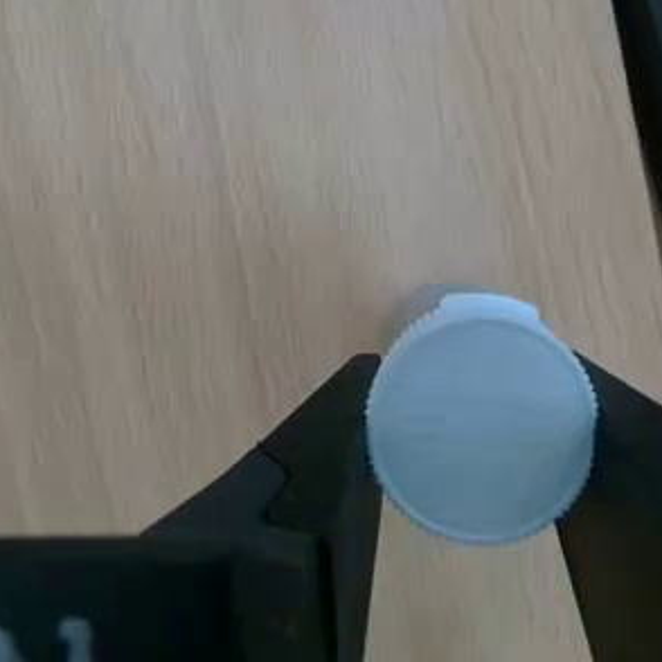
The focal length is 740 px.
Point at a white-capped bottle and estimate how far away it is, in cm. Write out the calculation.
Position in the image: (480, 417)
Endpoints: (401, 332), (558, 517)
Size in pixels = √((558 − 401)² + (517 − 332)²) = 243 px
Actual size ≈ 2.8 cm
Depth = focal length × actual size / size in pixels = 740 × 2.8 / 243 = 8.5 cm
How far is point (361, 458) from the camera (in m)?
0.08
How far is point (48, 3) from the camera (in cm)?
12.8
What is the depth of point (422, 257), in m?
0.14
